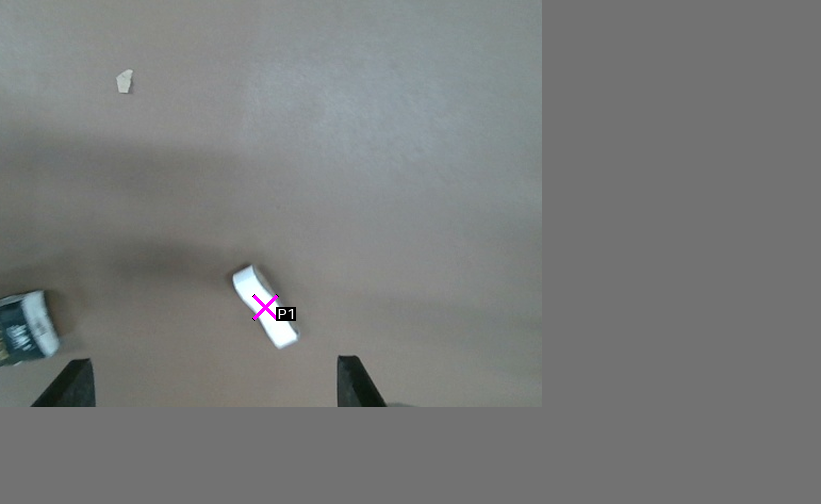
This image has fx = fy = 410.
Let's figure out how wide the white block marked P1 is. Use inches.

0.9 in

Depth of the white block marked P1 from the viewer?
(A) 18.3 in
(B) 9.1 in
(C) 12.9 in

C

